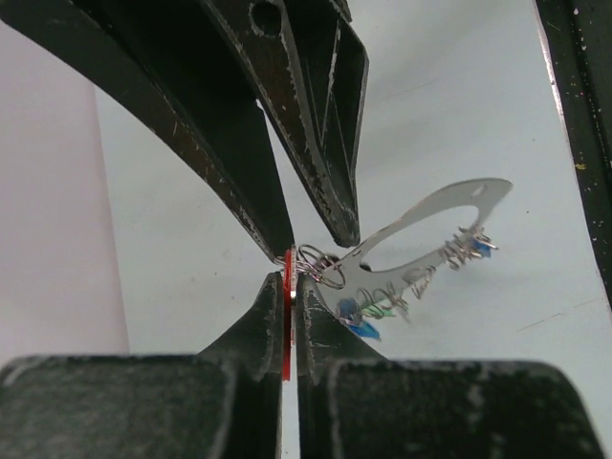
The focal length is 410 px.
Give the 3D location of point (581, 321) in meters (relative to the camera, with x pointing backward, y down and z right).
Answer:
(-0.360, 0.080, 0.240)

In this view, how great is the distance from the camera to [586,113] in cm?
35.9

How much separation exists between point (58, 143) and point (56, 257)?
0.202 metres

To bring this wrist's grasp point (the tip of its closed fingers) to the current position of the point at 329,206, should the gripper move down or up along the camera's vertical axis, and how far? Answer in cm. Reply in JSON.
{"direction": "up", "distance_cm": 2.7}

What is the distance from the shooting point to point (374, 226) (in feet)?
1.525

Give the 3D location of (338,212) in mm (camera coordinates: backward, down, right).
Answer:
(-142, -6, 11)

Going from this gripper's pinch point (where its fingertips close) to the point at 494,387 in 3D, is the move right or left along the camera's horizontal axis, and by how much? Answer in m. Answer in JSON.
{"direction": "right", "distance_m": 0.020}

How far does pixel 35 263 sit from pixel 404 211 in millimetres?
574

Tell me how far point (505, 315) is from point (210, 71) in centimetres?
35.8

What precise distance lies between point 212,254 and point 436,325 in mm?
333

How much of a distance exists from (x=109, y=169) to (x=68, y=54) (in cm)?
69.8

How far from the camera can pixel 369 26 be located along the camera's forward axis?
0.464 meters

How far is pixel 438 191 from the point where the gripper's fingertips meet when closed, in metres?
0.306

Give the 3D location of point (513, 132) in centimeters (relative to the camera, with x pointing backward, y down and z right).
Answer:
(-38.8, -9.1, 19.4)

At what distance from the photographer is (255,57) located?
118 millimetres

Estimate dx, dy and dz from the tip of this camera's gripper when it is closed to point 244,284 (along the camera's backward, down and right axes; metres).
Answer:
(-0.426, 0.058, -0.082)

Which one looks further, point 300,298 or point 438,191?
point 438,191

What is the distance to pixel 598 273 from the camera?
0.358 metres

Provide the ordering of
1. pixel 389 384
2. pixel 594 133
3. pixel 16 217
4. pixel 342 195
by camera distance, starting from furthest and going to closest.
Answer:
pixel 16 217
pixel 594 133
pixel 342 195
pixel 389 384

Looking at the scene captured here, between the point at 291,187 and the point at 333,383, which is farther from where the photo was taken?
the point at 291,187

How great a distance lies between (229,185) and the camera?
0.477 ft

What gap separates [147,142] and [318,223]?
1.199ft

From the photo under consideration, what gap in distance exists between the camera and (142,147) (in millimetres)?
698

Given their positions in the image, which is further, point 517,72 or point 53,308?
point 53,308

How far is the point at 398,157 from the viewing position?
1.472ft

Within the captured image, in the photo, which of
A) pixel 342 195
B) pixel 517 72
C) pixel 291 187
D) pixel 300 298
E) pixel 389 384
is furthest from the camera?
pixel 291 187

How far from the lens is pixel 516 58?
386mm
